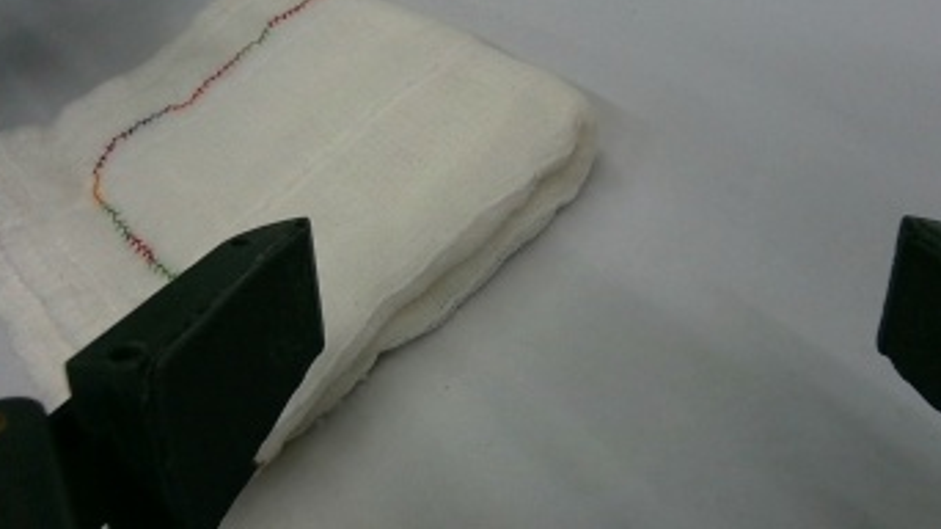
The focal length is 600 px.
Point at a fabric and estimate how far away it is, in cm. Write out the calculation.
Position in the image: (323, 108)
Edge pixels: (26, 362), (490, 47)
Span in the image = sqrt((490 - 26)^2 + (362 - 47)^2) = 561 px
True span ≈ 14.6 cm
Depth = focal length * true span / span in the image = 600 * 14.6 / 561 = 15.6 cm
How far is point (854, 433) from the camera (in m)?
0.113
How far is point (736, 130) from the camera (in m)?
0.155
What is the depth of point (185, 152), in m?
0.169
